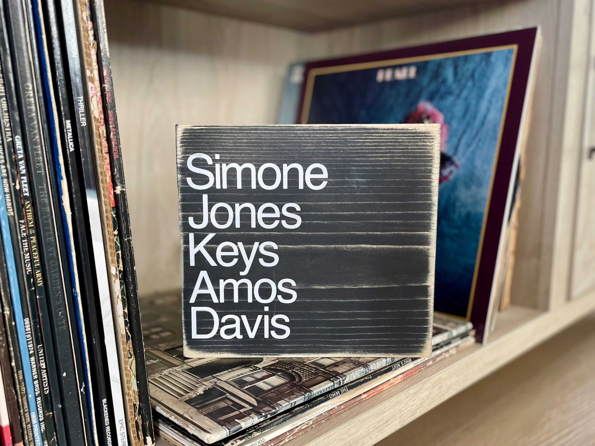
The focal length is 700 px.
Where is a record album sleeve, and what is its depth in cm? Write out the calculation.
Position in the image: (467, 141)
Opposite edges: (410, 49), (486, 334)
Size in pixels = sqrt((486 - 410)**2 + (334 - 49)**2) = 295 px
Actual size ~ 30.5 cm
Distance from the camera = focal length * actual size / size in pixels = 700 * 30.5 / 295 = 72.4 cm
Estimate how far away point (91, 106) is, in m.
0.467
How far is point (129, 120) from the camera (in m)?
0.771
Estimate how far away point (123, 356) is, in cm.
49.0
